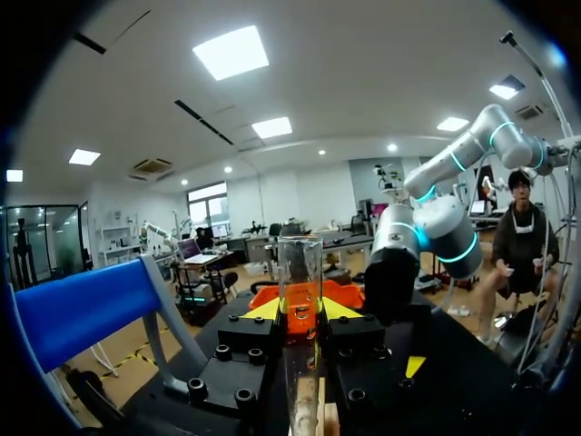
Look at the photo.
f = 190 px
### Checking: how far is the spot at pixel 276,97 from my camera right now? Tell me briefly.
Approximately 6.9 feet.

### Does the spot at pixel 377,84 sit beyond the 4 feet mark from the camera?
Yes

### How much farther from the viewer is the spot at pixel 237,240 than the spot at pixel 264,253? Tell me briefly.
About 3.4 feet further away.

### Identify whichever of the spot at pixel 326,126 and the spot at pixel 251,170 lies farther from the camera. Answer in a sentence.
I'd go with the spot at pixel 251,170.

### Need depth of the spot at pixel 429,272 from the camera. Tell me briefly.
Maybe 8.0 feet.

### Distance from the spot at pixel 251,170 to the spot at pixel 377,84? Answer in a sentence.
My estimate is 12.8 feet.

